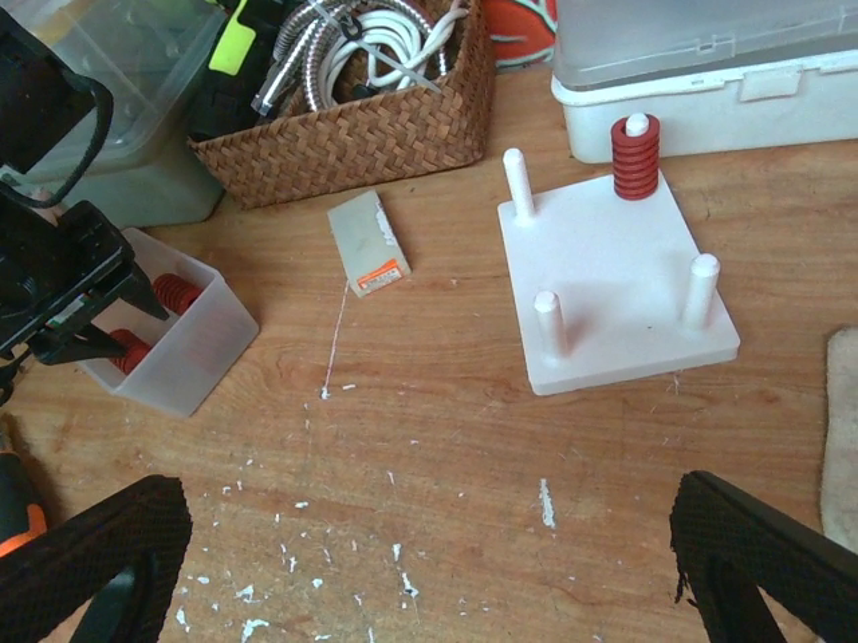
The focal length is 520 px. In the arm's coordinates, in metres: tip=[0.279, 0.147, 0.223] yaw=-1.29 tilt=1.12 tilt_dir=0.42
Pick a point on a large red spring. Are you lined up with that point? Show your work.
Large red spring: at (132, 348)
Where the gripper would land if it went straight down: (554, 621)
Offset right in the picture ≈ -0.309 m
Offset up in the picture ≈ 0.196 m
Picture right, in the arm's axes = (cos(yaw), sin(yaw)) = (cos(-1.29), sin(-1.29)) = (0.277, -0.961)
Picture up, in the arm's axes = (-sin(yaw), cos(yaw)) = (0.961, 0.277)
Move = offset right · picture right + offset up · picture up = -0.309 · (0.277, -0.961) + 0.196 · (0.961, 0.277) = (0.103, 0.351) m
Goal = tip + move = (0.279, 0.147) + (0.103, 0.351) = (0.382, 0.498) m
Distance to move = √(0.103² + 0.351²) = 0.366 m
Lined up (within 0.02 m)? 0.366 ≥ 0.02, so no
